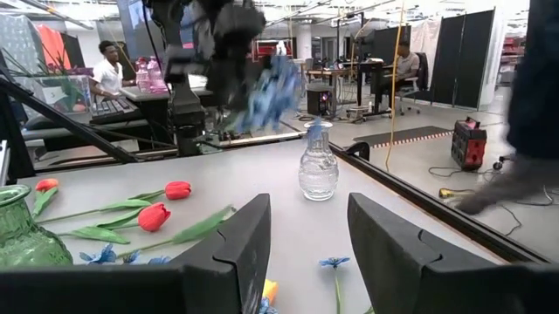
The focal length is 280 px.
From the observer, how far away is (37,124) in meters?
0.923

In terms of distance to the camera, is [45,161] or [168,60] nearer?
[168,60]

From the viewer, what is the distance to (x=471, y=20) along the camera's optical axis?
501.3 centimetres

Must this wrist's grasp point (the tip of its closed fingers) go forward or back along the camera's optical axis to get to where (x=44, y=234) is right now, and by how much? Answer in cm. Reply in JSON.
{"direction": "forward", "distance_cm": 18.5}

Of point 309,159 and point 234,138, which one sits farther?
point 234,138

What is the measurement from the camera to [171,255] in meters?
0.375

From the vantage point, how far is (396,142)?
4.036 meters

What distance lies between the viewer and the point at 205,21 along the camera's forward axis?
0.392m

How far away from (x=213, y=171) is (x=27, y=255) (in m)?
0.408

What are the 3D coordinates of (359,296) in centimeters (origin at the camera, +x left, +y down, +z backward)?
(-8.1, 14.6, -30.0)

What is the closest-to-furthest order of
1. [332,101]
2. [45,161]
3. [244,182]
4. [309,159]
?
[309,159] < [244,182] < [45,161] < [332,101]

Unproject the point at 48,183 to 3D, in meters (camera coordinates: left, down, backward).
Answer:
(0.484, 0.052, -0.582)

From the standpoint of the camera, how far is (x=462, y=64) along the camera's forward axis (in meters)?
5.231

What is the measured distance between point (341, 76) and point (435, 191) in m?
3.333

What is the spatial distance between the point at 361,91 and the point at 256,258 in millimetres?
5662

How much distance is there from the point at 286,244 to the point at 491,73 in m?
6.252

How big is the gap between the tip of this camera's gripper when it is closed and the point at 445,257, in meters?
0.054

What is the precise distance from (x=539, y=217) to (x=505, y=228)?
14.40 inches

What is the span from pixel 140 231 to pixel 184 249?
0.314 feet

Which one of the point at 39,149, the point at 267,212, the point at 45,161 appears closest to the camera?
the point at 267,212

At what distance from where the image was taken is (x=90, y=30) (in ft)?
12.589

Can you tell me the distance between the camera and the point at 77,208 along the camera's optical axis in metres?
0.509

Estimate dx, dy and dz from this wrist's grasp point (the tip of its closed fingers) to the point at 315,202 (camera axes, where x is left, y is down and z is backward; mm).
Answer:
(-47, 60, -394)

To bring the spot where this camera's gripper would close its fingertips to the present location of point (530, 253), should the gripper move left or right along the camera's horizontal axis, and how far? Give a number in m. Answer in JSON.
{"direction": "right", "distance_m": 0.283}

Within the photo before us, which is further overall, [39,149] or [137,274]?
[39,149]

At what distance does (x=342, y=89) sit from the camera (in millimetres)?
5489

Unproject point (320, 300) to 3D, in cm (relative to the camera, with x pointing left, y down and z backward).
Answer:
(-3.9, 14.8, -29.6)
